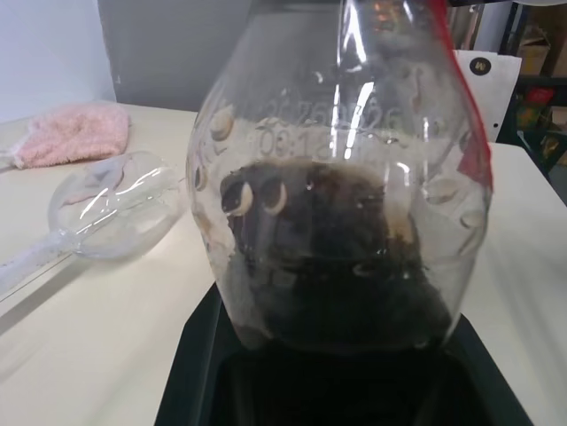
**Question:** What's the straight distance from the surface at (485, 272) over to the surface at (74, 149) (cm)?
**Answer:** Close to 49.8cm.

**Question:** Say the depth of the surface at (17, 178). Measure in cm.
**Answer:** 42.3cm from the camera.

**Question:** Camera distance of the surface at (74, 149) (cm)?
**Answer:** I'd say 46.6cm.

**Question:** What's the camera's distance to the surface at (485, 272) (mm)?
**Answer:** Looks like 271mm.

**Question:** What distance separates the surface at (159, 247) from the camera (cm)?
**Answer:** Estimated at 29.2cm.

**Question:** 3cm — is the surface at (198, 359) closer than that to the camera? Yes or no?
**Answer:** No.

